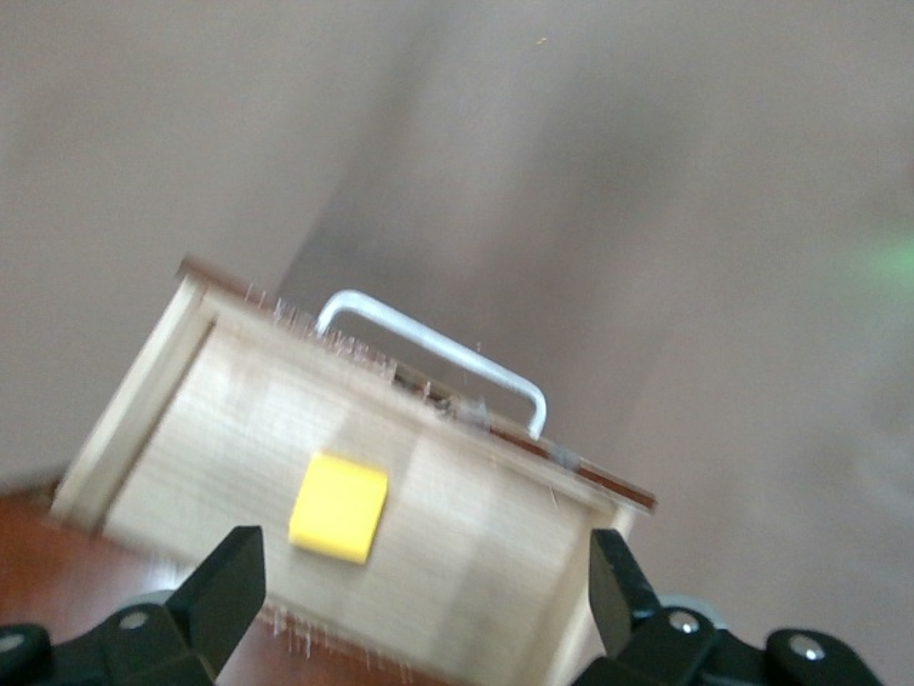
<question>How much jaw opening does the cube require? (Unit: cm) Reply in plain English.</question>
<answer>Width-wise, the cube comes in at 5.2 centimetres.</answer>
